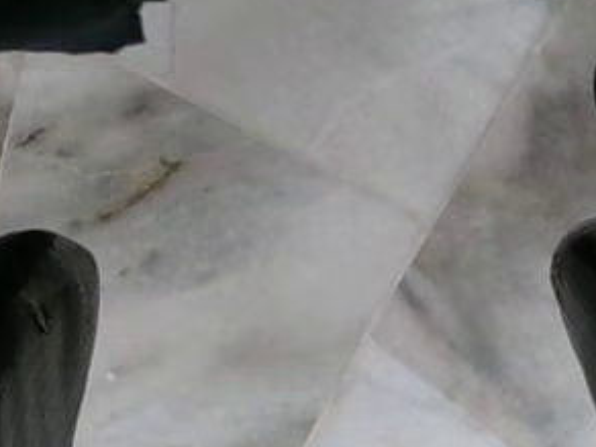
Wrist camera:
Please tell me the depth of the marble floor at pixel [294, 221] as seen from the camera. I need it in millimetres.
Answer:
Approx. 648 mm.
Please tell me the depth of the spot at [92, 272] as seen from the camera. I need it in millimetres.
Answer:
Approx. 102 mm.
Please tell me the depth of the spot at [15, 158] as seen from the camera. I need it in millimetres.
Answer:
Approx. 676 mm.
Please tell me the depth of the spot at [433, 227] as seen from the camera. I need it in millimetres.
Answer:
Approx. 631 mm.
